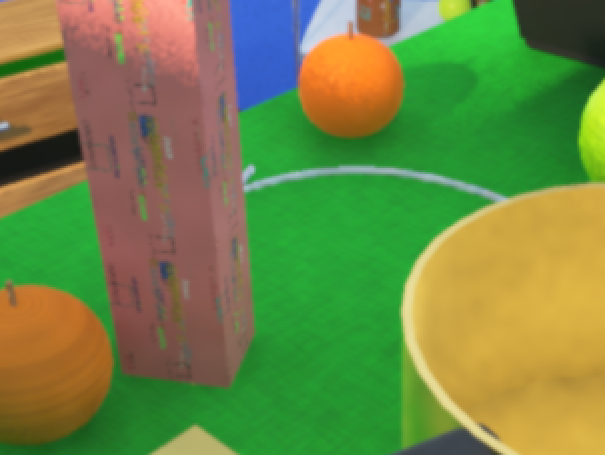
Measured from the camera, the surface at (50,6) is 166 centimetres away.
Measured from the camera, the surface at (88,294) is 50 centimetres away.
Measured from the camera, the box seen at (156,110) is 38 centimetres away.
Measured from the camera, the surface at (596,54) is 70 centimetres away.
